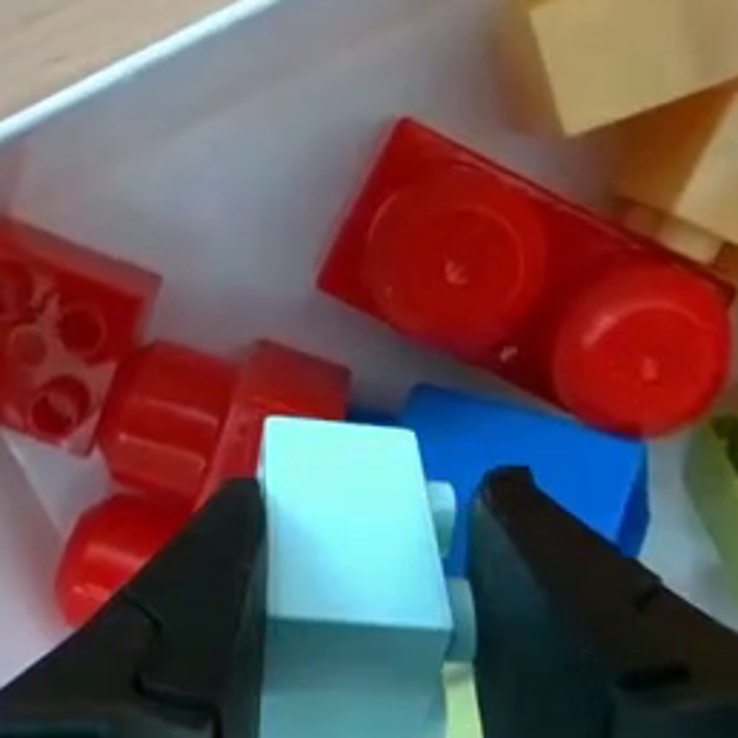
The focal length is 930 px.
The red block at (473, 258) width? 2.8 centimetres
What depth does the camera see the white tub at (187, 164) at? 16.8 centimetres
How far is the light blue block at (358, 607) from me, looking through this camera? 8.9 centimetres
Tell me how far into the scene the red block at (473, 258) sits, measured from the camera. 13.6 centimetres
